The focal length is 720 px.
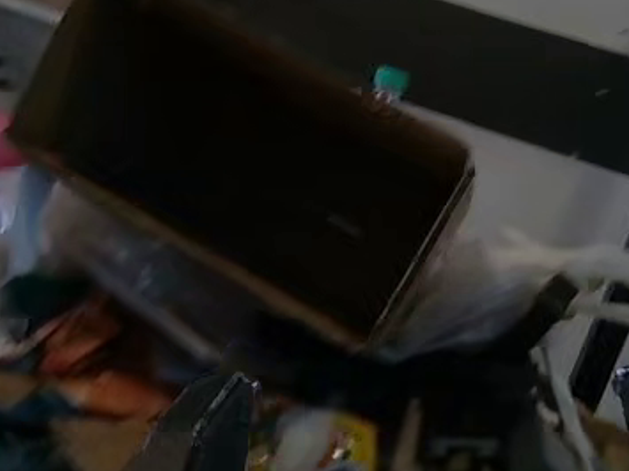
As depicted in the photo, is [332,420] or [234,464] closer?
[234,464]

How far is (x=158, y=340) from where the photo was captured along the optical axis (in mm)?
413

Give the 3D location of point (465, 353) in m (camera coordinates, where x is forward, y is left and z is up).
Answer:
(0.494, -0.106, -0.083)

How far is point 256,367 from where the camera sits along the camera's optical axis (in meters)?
0.426

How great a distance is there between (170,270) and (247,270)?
43 mm

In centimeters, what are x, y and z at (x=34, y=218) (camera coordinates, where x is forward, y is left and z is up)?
(41.4, 15.5, 0.9)

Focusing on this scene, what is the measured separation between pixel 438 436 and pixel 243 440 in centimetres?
38.5

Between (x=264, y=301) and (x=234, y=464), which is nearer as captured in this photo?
(x=234, y=464)

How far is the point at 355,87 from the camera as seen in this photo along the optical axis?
38.9 centimetres

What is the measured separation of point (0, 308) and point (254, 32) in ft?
0.680

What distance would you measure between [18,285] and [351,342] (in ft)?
0.639

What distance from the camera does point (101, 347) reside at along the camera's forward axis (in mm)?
406

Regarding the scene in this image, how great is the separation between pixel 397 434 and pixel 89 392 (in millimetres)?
191

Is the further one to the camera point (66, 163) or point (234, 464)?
point (66, 163)

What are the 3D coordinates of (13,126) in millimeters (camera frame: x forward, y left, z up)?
(404, 161, 58)

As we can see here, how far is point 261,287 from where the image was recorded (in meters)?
0.375

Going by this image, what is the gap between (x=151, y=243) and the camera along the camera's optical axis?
40.0 cm

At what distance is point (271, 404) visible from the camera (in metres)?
0.411

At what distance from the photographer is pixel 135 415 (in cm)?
38.8

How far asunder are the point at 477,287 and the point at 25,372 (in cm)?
28.0

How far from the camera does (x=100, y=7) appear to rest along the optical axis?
0.427 meters
